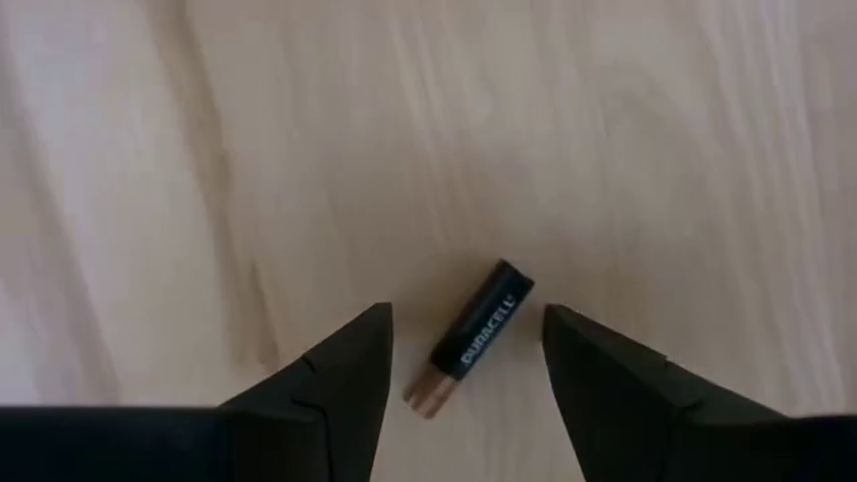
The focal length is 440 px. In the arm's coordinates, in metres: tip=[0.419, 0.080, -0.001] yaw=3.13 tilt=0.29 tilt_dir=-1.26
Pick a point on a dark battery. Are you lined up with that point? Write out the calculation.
Dark battery: at (472, 339)
Going straight down, the gripper lands at: (473, 319)
Error right in the image ≈ -0.001 m
Error up in the image ≈ -0.004 m
Image right, in the arm's axes = (cos(yaw), sin(yaw)) = (cos(3.13), sin(3.13)) = (-1.000, 0.012)
Image up, in the arm's axes = (-sin(yaw), cos(yaw)) = (-0.012, -1.000)
Move = error right * image right + error up * image up = -0.001 * (-1.000, 0.012) + (-0.004) * (-0.012, -1.000) = (0.001, 0.004) m
New position = tip + move = (0.419, 0.080) + (0.001, 0.004) = (0.420, 0.084) m
Length of the move = sqrt(0.001^2 + 0.004^2) = 0.004 m
Lined up (within 0.02 m)? 0.004 < 0.02, so yes
